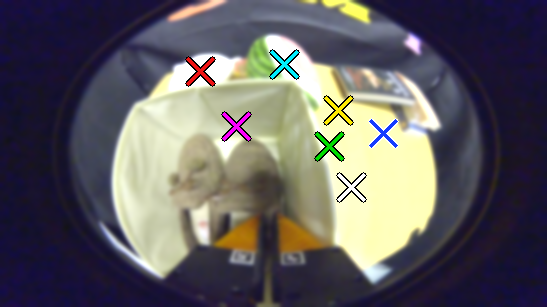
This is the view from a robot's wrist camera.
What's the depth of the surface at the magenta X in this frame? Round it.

That's 19 centimeters.

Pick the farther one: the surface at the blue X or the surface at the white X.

That would be the surface at the blue X.

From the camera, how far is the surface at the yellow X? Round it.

Its depth is about 31 centimeters.

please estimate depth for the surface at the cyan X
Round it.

Looks like 18 centimeters.

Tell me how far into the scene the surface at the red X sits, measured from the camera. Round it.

Depth: 20 centimeters.

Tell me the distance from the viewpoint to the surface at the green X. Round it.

I'd say 27 centimeters.

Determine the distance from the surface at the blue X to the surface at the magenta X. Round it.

About 38 centimeters, straight-line.

